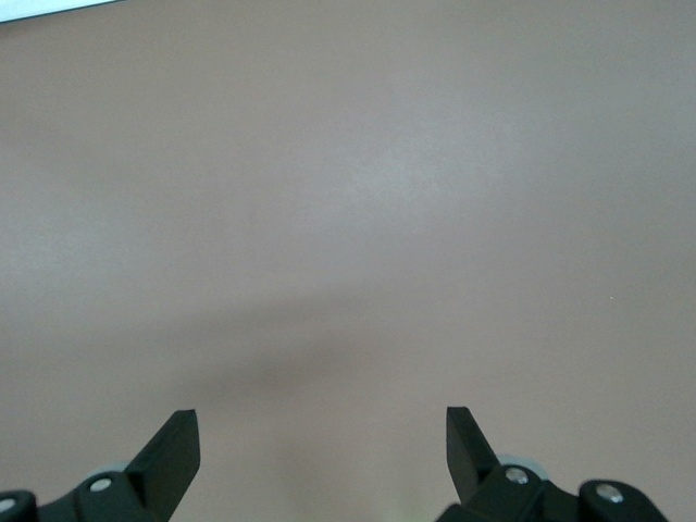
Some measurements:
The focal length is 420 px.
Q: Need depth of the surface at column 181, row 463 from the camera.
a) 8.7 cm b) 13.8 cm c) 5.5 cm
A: b)
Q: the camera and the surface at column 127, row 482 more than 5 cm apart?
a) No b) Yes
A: b)
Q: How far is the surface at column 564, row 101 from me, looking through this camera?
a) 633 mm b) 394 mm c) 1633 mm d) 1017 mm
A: a)
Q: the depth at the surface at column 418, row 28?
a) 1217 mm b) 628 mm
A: b)
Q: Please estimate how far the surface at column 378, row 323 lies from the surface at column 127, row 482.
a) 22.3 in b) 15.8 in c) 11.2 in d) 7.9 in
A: a)
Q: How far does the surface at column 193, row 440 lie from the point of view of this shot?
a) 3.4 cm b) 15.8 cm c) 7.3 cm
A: b)
